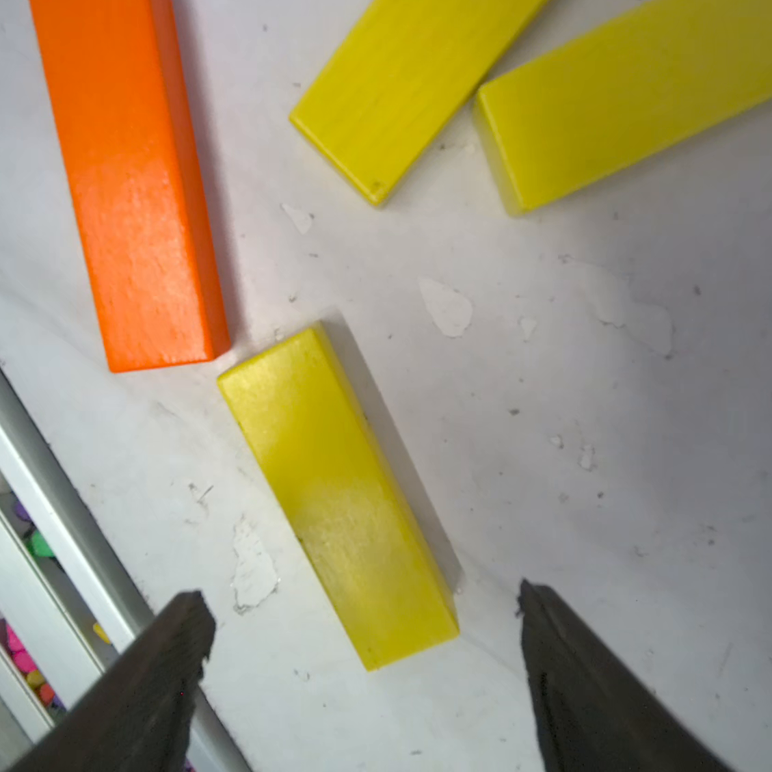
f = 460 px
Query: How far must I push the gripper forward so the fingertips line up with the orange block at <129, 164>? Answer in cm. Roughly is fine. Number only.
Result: 6
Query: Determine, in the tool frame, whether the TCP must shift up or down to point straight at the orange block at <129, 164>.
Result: up
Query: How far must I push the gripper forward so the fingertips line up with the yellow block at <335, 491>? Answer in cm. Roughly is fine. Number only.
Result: 3
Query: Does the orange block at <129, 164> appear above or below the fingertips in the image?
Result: above
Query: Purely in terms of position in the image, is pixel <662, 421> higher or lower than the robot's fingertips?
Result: higher
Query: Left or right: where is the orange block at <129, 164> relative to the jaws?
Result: left
